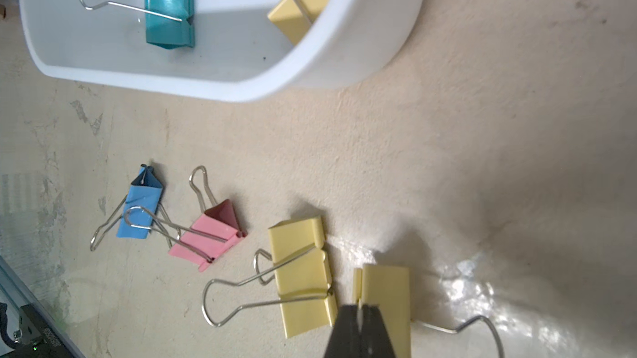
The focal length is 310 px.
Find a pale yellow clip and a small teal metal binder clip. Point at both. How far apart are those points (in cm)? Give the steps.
Pale yellow clip: at (305, 276), depth ≈ 15.5 cm
Small teal metal binder clip: at (169, 10), depth ≈ 19.5 cm
Gap across the image ≈ 17.1 cm
Depth gap = 19.5 - 15.5 = 4.0 cm
Total distance = sqrt(gap across the image^2 + depth gap^2) = sqrt(17.1^2 + 4.0^2) = 17.6 cm
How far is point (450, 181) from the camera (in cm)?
12.8
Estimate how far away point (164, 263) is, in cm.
24.9
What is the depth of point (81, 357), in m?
0.349
